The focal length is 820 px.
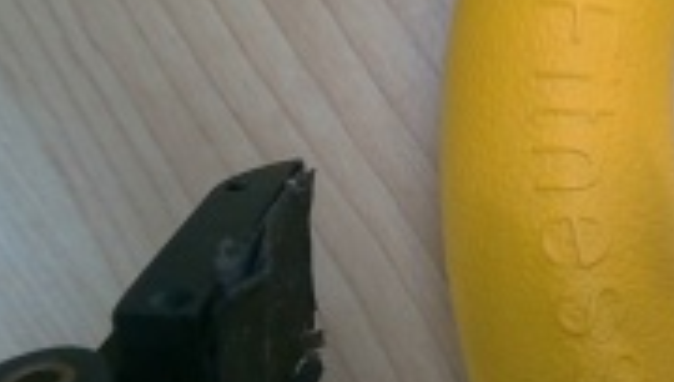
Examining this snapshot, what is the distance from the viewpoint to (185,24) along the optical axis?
0.590ft

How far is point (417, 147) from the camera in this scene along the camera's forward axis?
0.552 ft

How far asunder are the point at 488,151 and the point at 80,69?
9.7 centimetres

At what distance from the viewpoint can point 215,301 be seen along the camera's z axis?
0.245ft

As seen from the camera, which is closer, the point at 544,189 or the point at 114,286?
the point at 544,189

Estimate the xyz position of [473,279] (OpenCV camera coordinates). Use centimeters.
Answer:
(2.2, 1.4, 13.1)

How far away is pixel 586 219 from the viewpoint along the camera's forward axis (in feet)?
0.39

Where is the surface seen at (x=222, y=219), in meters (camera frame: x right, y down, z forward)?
(-0.012, 0.003, 0.089)

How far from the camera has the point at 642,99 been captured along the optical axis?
124mm

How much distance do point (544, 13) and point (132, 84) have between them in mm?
93

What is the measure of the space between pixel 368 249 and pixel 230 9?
0.06 m

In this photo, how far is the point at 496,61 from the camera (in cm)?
12.9

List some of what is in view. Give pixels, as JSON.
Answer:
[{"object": "yellow ring", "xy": [578, 189]}]

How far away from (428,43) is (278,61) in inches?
1.25

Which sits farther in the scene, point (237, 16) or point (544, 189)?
point (237, 16)

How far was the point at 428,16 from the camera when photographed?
0.17m

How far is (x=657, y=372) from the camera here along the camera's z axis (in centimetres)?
11.6
